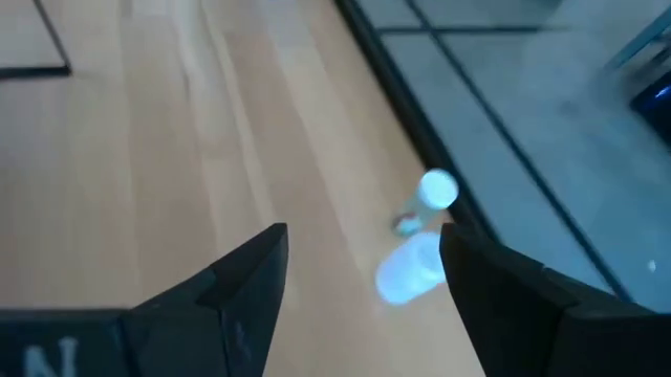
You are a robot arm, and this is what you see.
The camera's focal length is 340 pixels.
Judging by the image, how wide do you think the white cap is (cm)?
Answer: 2.6 centimeters
